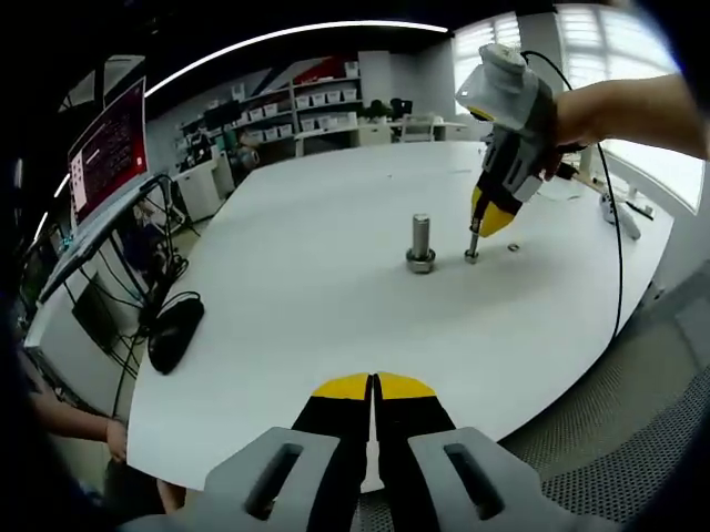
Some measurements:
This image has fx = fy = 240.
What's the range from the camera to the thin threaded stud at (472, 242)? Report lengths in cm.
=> approx. 26.4 cm
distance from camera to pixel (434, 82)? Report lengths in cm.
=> approx. 358.0 cm
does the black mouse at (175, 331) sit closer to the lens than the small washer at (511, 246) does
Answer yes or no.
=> yes
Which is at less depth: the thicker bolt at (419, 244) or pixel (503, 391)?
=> pixel (503, 391)
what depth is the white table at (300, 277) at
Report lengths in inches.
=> approx. 11.4 in
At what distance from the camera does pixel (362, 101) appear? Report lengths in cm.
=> approx. 422.5 cm
